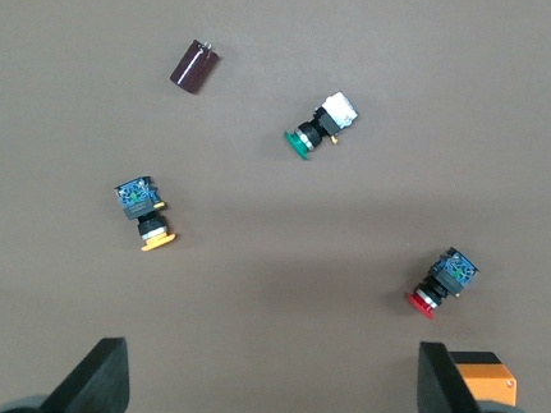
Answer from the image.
Q1. In this picture, how far from the camera is pixel x=139, y=161 (m)?
A1. Relative to the camera, pixel x=139, y=161 sits at a depth of 0.571 m.

Q2. In this picture, how far from the camera is pixel x=196, y=90 (m)?
A2. Relative to the camera, pixel x=196, y=90 sits at a depth of 0.544 m.

Q3. In this picture, how far from the camera is pixel x=30, y=306 (m)?
A3. Relative to the camera, pixel x=30, y=306 sits at a depth of 0.612 m.

Q4. In this picture, how far from the camera is pixel x=279, y=297 (m)?
A4. Relative to the camera, pixel x=279, y=297 sits at a depth of 0.584 m.

Q5. In this picture, how far from the camera is pixel x=261, y=230 (m)?
A5. Relative to the camera, pixel x=261, y=230 sits at a depth of 0.572 m.

Q6. In this picture, how far from the camera is pixel x=350, y=385 (m)?
A6. Relative to the camera, pixel x=350, y=385 sits at a depth of 0.595 m.

Q7. How much distance lies between pixel x=261, y=230 and pixel x=279, y=297, point to point (m)?
A7. As the crow flies, pixel x=261, y=230 to pixel x=279, y=297 is 0.081 m.

